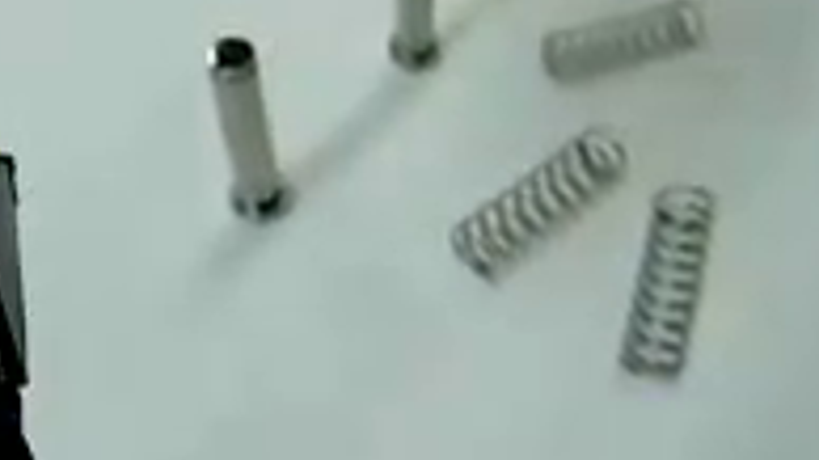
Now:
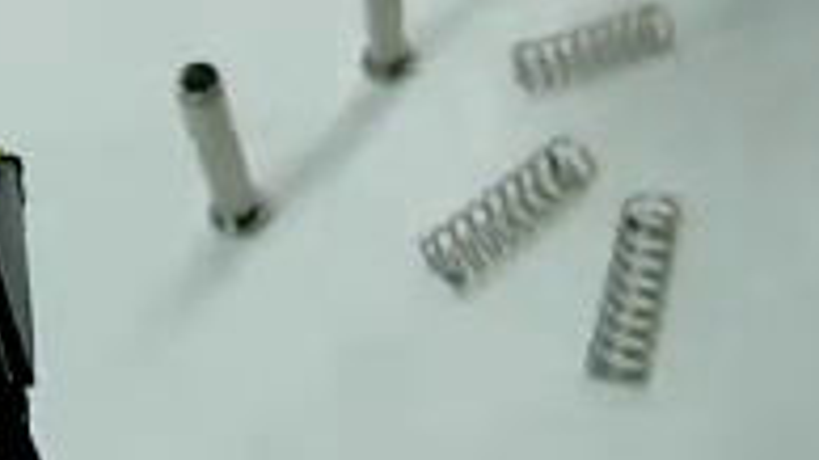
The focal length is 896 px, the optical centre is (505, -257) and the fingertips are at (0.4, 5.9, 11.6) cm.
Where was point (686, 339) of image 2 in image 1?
[718, 333]
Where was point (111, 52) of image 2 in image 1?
[131, 34]
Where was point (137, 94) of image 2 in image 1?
[159, 77]
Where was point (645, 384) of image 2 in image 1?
[678, 378]
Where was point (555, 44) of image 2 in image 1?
[585, 35]
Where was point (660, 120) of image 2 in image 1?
[690, 114]
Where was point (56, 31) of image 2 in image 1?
[74, 13]
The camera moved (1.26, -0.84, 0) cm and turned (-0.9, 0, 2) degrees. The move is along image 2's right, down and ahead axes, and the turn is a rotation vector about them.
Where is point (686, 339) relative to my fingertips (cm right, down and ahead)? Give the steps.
In image 1: (718, 333)
Lens distortion: too large to triangulate
Depth ≈ 18.8 cm
Right of the camera ≈ 4.6 cm
Down from the camera ≈ 15.2 cm
Offset = (right, down, depth) − fingertips = (4.6, 15.2, 18.8) − (0.4, 5.9, 11.6) = (4.2, 9.3, 7.2) cm
Between the fingers? no
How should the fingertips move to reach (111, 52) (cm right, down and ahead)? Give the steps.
In image 1: (131, 34)
Lens distortion: too large to triangulate
Depth ≈ 26.6 cm
Right of the camera ≈ -13.2 cm
Down from the camera ≈ 10.3 cm
Offset = (right, down, depth) − fingertips = (-13.2, 10.3, 26.6) − (0.4, 5.9, 11.6) = (-13.6, 4.4, 15.0) cm
Between the fingers? no
